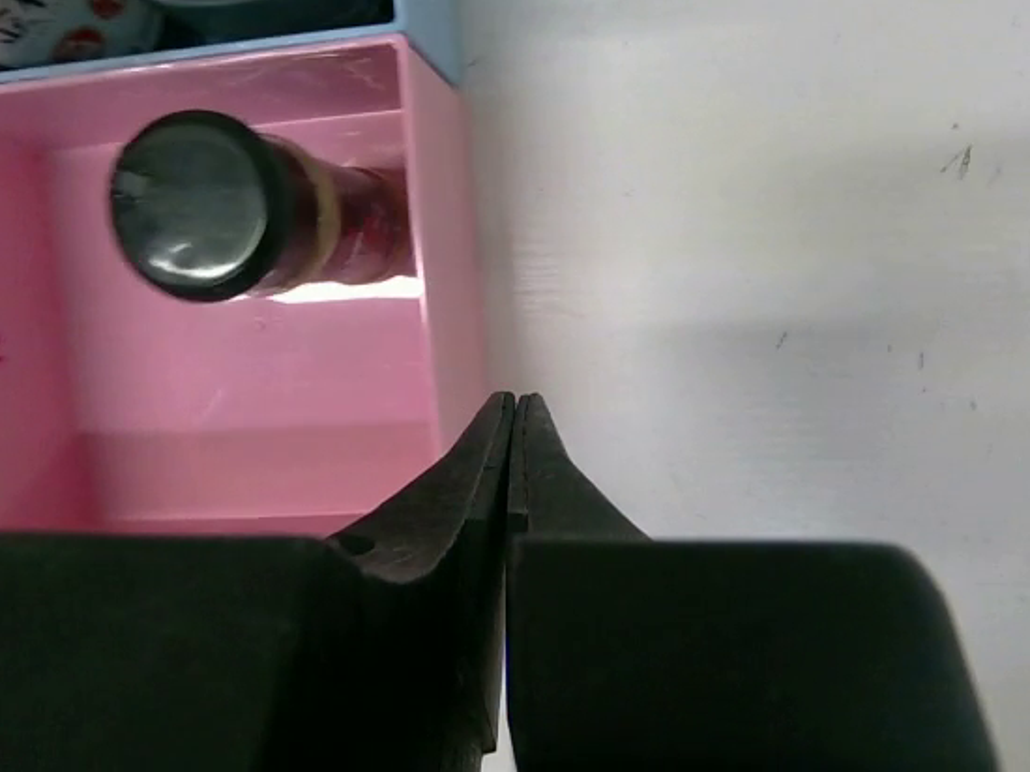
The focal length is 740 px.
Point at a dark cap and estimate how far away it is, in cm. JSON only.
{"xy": [205, 195], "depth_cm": 15.5}
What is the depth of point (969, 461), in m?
0.249
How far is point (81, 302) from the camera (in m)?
0.274
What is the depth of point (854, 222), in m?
0.247
